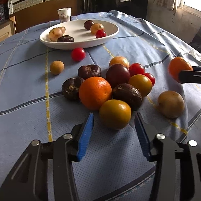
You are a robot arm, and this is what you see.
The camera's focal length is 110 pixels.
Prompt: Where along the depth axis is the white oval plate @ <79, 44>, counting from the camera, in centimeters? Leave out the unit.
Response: 23.5

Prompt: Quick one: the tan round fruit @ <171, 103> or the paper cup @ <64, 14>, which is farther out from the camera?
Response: paper cup

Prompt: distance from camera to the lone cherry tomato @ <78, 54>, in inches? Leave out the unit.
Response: 8.7

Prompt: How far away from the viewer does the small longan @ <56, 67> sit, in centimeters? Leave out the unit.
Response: 19.1

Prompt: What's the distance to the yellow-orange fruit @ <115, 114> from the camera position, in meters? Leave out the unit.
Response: 0.115

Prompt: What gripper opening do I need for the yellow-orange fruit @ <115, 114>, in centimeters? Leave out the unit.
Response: 3.7

